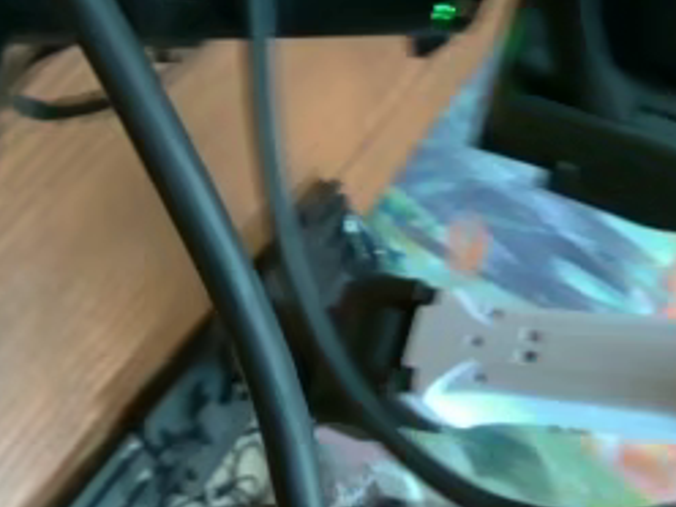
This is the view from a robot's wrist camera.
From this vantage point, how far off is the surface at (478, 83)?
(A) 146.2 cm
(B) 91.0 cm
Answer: B
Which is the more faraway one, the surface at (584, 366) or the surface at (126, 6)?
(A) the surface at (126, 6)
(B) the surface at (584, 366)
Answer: B
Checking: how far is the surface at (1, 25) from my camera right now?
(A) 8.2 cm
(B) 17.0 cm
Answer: B
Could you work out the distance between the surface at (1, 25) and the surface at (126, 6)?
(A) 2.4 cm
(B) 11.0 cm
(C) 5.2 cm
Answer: A
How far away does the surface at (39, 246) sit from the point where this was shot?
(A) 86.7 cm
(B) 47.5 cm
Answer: B
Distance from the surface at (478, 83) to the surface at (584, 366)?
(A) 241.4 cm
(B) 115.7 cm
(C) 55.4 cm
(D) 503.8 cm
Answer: C
